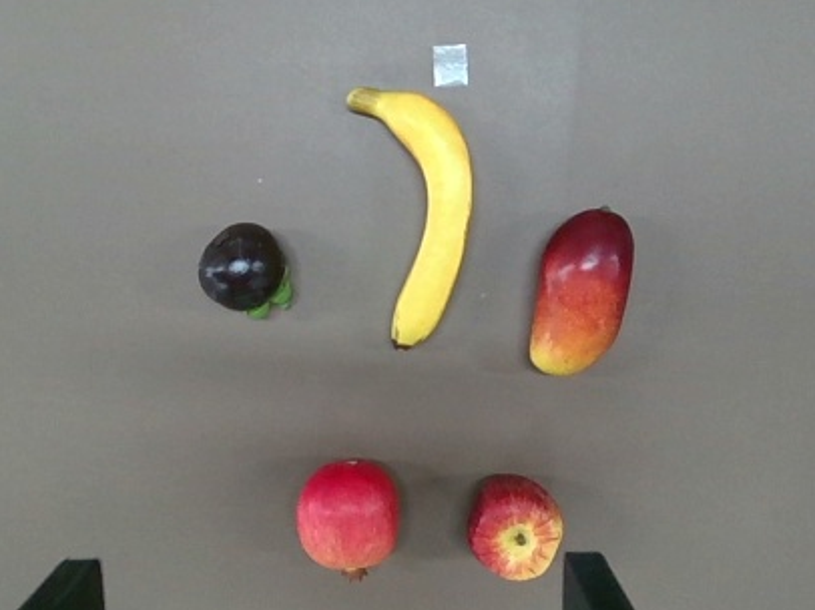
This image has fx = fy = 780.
What distance along the pointing axis separates the jaws from the apple at pixel x=516, y=522?
Approximately 37.5 cm.
Measure the gap from the fingertips to the long yellow banana at pixel x=414, y=119.
Approximately 41.6 cm.
How far do I need to slide sideways to line up with the apple at pixel x=516, y=522?
Right: 10.1 cm.
